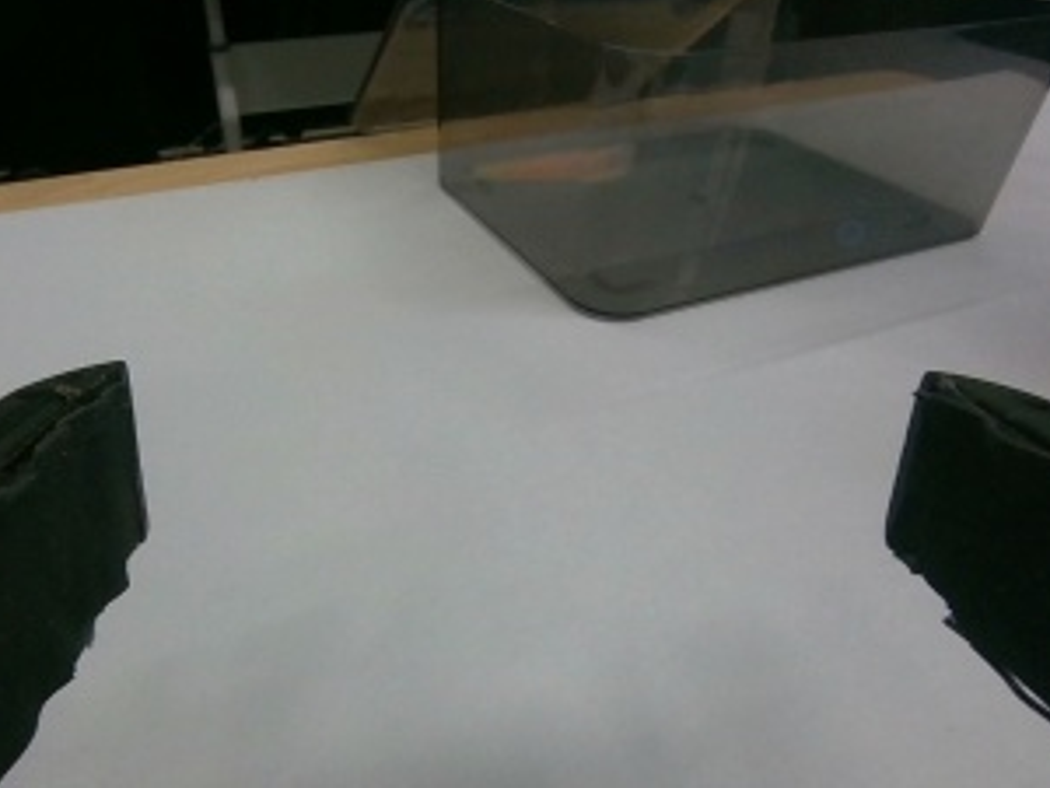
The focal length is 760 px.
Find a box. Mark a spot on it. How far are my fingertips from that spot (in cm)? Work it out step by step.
Where the fingertips would meet: at (509, 419), depth ≈ 11.4 cm
Box: at (736, 124), depth ≈ 25.8 cm
Forward = object depth − fingertip depth = 25.8 − 11.4 = 14.4 cm
Right of the fingertips ≈ 9.0 cm
Down from the fingertips ≈ -9.1 cm
Straight-line distance = √(forward² + right² + down²) = √(14.4² + 9.0² + (-9.1)²) = 19.3 cm
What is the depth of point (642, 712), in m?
0.166
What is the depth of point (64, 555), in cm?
7.1
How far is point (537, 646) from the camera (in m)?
0.179
